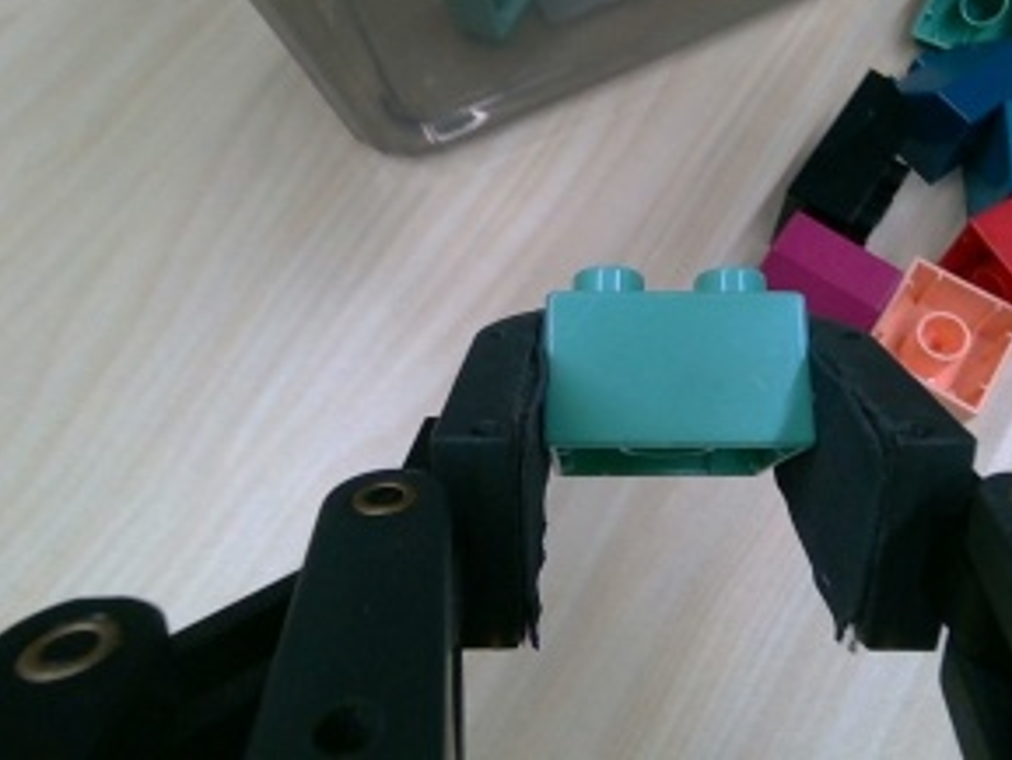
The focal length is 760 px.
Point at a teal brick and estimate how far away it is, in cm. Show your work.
Pixel: (674, 380)
Edges: (548, 371), (807, 371)
Size in the image = 807 - 548 = 259 px
Physical size: about 3.2 cm
Depth = focal length * physical size / size in the image = 760 * 3.2 / 259 = 9.4 cm
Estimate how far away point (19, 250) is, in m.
0.250
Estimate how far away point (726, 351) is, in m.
0.095
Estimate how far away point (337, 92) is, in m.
0.213
